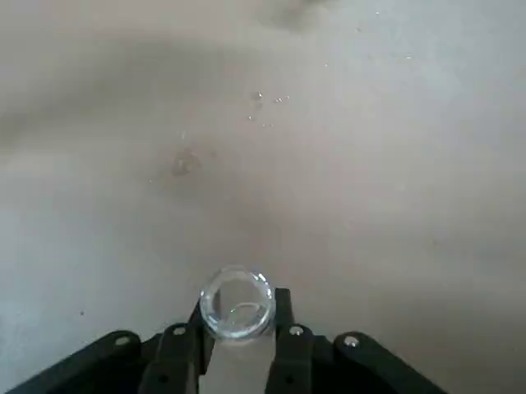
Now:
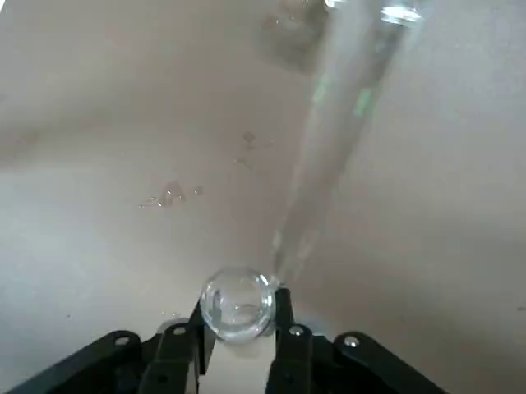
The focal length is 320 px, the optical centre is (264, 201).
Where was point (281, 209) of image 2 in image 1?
[302, 162]
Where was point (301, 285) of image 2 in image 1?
[333, 232]
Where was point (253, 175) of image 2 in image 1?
[268, 132]
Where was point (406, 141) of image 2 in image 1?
[407, 86]
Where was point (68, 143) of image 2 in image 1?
[59, 123]
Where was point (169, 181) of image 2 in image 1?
[181, 149]
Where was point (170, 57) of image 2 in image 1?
[165, 28]
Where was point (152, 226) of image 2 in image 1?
[167, 197]
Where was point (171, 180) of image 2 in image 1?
[182, 148]
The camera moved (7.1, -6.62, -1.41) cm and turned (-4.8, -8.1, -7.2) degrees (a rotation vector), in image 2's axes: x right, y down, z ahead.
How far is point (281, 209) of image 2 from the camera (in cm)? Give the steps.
In image 1: (302, 162)
Lens distortion: small
With the camera's turn undone = (302, 162) rotated by (4.8, 8.1, 7.2) degrees = (356, 141)
Disparity in x = 356 - 281 = 75 px
Pixels from centre = 356 - 264 = 92 px
Depth = (focal length * move right - pixels from centre * move ahead) / disparity = (320 * 7.1 - 92 * (-1.41)) / 75 = (2272 - (-129.72)) / 75 = 2401.72 / 75 = 32.0 cm
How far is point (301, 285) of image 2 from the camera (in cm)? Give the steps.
In image 1: (333, 232)
Lens distortion: small
With the camera's turn undone = (333, 232) rotated by (4.8, 8.1, 7.2) degrees = (379, 217)
Disparity in x = 379 - 301 = 78 px
Pixels from centre = 379 - 264 = 115 px
Depth = (focal length * move right - pixels from centre * move ahead) / disparity = (320 * 7.1 - 115 * (-1.41)) / 78 = (2272 - (-162.15)) / 78 = 2434.15 / 78 = 31.2 cm
